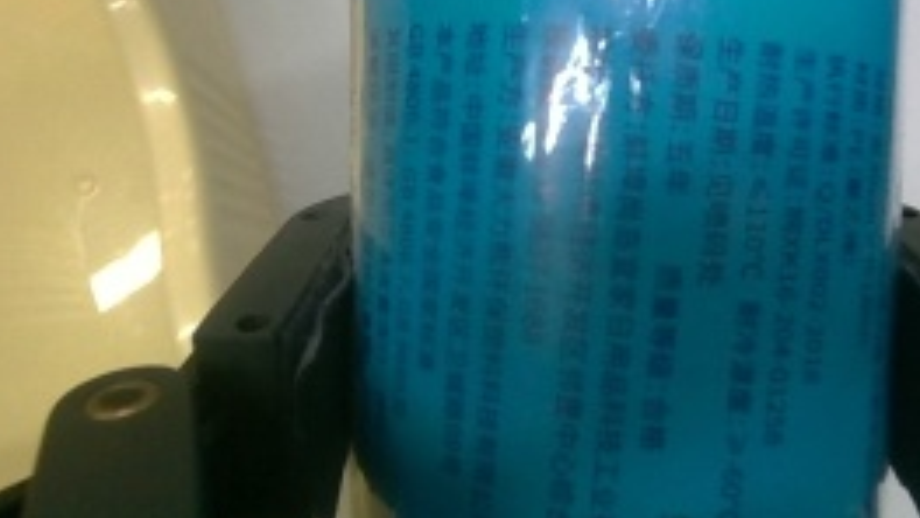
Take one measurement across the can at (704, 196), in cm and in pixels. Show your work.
Real size: about 5.3 cm
Edge pixels: (355, 196), (897, 196)
Size in the image = 897 - 355 = 542 px
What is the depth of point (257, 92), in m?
0.308
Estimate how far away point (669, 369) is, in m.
0.064
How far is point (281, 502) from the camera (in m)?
0.071
